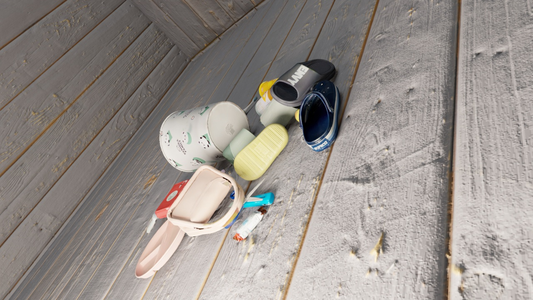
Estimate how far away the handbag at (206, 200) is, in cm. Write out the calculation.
Opposite edges: (229, 175), (187, 235)
Real size parallel to the image plane ~ 19.6 cm
Size in the image = sqrt((229 - 187)**2 + (235 - 175)**2) = 73 px
Focal length ~ 380 px
Distance from the camera = focal length * real size / size in the image = 380 * 19.6 / 73 = 102.0 cm
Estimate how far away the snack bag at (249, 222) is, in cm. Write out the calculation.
Opposite edges: (263, 206), (234, 240)
Real size parallel to the image plane ~ 10.4 cm
Size in the image = sqrt((263 - 234)**2 + (240 - 206)**2) = 45 px
Distance from the camera = focal length * real size / size in the image = 380 * 10.4 / 45 = 87.8 cm
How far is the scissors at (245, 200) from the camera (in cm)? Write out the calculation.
Opposite edges: (265, 177), (228, 228)
Real size parallel to the image plane ~ 16.1 cm
Size in the image = sqrt((265 - 228)**2 + (228 - 177)**2) = 63 px
Distance from the camera = focal length * real size / size in the image = 380 * 16.1 / 63 = 97.1 cm
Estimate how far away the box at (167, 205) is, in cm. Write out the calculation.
Opposite edges: (182, 181), (147, 233)
Real size parallel to the image plane ~ 22.0 cm
Size in the image = sqrt((182 - 147)**2 + (233 - 181)**2) = 63 px
Distance from the camera = focal length * real size / size in the image = 380 * 22.0 / 63 = 132.7 cm
